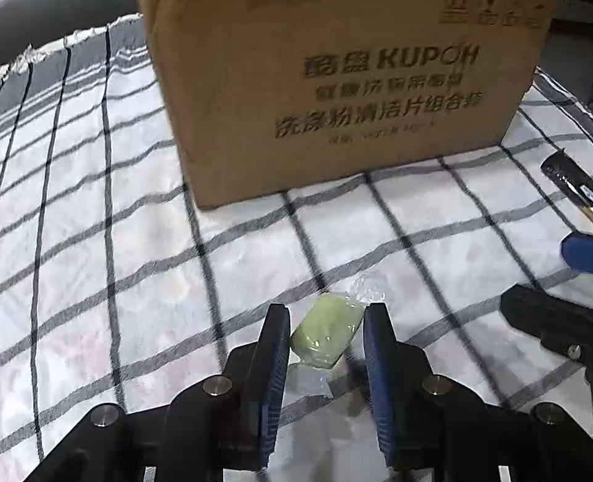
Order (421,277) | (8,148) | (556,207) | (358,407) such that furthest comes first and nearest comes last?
(8,148)
(556,207)
(421,277)
(358,407)

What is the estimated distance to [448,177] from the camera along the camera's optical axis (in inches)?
9.50

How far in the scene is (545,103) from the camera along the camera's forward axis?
0.298 metres

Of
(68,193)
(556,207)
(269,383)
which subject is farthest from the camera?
(68,193)

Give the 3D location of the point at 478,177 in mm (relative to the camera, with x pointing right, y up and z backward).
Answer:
(127, 44, -241)

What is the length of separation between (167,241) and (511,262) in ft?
0.678

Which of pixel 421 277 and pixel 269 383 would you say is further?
pixel 421 277

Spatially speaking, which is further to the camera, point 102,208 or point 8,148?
point 8,148

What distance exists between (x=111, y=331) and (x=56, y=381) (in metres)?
0.045

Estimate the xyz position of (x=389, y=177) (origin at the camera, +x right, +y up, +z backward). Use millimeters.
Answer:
(61, 42, -242)

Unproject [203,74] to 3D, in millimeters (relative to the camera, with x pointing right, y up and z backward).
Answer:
(-42, 72, -151)

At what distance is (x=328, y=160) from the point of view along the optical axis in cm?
22.3

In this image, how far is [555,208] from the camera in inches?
8.75

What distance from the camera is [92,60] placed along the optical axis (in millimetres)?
380

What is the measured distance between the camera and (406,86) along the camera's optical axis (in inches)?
7.37

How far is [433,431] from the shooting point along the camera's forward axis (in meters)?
0.069

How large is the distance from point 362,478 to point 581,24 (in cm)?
353.9

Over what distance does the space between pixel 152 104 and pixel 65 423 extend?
262 mm

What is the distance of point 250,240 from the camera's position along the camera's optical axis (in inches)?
8.54

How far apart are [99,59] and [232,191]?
318 millimetres

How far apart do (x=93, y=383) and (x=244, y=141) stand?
0.151m

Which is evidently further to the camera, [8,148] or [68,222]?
[8,148]

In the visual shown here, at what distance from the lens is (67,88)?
345 mm
